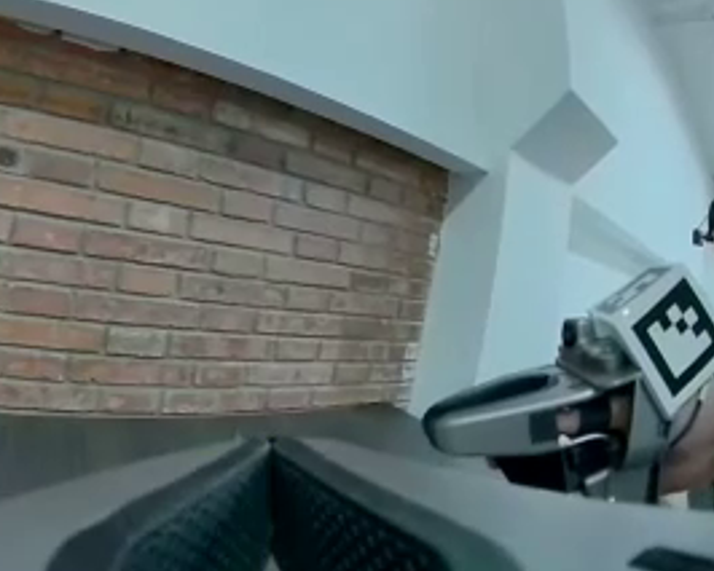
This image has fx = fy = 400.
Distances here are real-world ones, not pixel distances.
Between the point at <213, 138> and the point at <355, 205>, the distance is 0.384 m.
By my estimate, the point at <213, 138> is 0.712 m from the camera.
The camera depth at the point at <412, 140> is 0.900 m.
The point at <199, 186> and the point at <412, 140> are 0.488 m apart.
The point at <151, 478> has a depth from the camera of 0.077 m.
